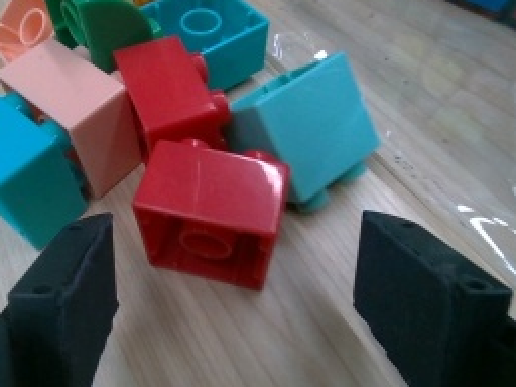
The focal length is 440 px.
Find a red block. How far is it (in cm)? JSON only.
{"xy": [210, 198], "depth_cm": 9.4}
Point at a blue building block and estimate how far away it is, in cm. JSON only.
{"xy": [5, 152], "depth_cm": 10.2}
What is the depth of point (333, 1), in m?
0.177
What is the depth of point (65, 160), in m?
0.110
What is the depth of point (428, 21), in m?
0.169
